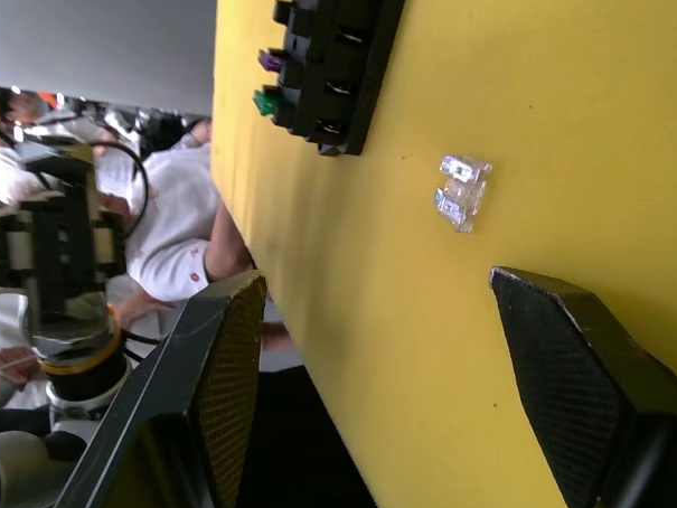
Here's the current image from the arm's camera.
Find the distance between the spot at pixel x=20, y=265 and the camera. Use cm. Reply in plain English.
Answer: From the lens, the spot at pixel x=20, y=265 is about 21.2 centimetres away.
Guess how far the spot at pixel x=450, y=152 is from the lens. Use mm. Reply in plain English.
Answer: The z-distance from the camera to the spot at pixel x=450, y=152 is 124 millimetres.
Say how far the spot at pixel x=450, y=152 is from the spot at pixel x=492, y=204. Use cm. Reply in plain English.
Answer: A straight line from the spot at pixel x=450, y=152 to the spot at pixel x=492, y=204 would be 2.4 centimetres long.
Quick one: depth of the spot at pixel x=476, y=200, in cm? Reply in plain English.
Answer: The z-distance from the camera to the spot at pixel x=476, y=200 is 11.2 centimetres.
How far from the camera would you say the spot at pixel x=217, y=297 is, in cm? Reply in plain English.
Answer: Along the camera's viewing axis, the spot at pixel x=217, y=297 is 7.9 centimetres out.
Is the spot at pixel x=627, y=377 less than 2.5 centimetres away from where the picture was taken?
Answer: No.
